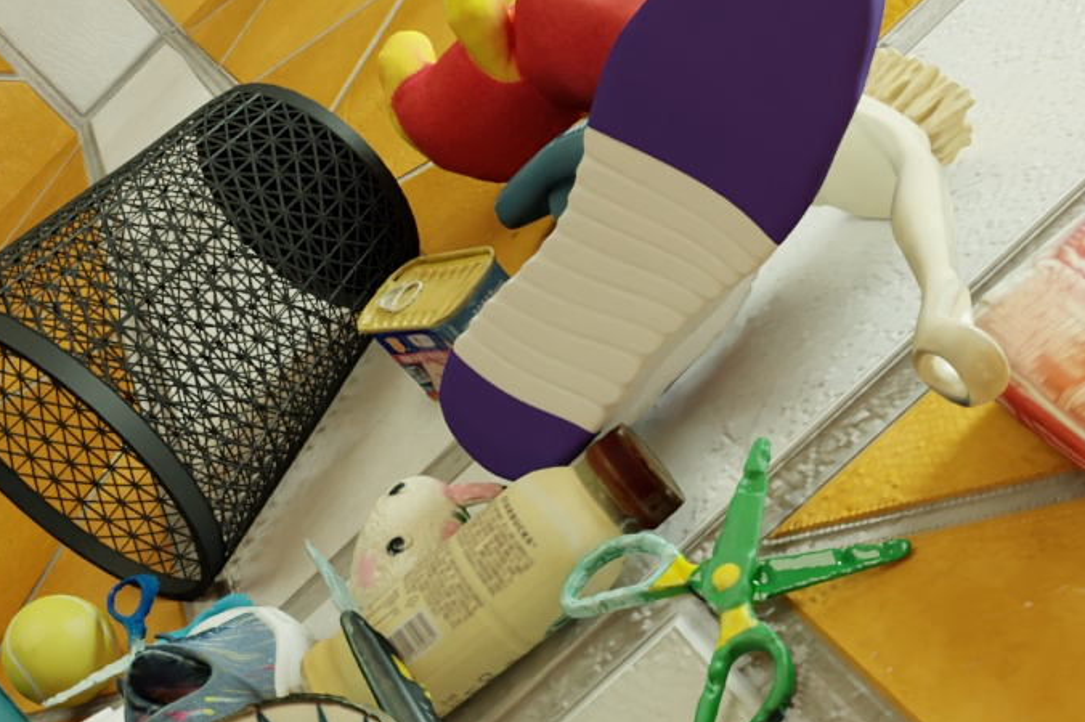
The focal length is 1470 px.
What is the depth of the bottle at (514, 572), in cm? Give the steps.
Edges: (329, 694), (621, 426)
Physical size across the line of sight: about 15.5 cm
Apparent size = sqrt((621 - 329)^2 + (694 - 426)^2) = 396 px
Depth = focal length * physical size / apparent size = 1470 * 15.5 / 396 = 57.5 cm
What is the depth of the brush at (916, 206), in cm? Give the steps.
Edges: (889, 49), (939, 395)
Physical size across the line of sight: about 12.2 cm
Apparent size = sqrt((939 - 889)^2 + (395 - 49)^2) = 350 px
Depth = focal length * physical size / apparent size = 1470 * 12.2 / 350 = 51.2 cm
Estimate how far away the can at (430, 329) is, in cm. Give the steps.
Edges: (492, 248), (414, 379)
Physical size across the line of sight: about 8.0 cm
Apparent size = sqrt((492 - 414)^2 + (379 - 248)^2) = 152 px
Depth = focal length * physical size / apparent size = 1470 * 8.0 / 152 = 77.4 cm
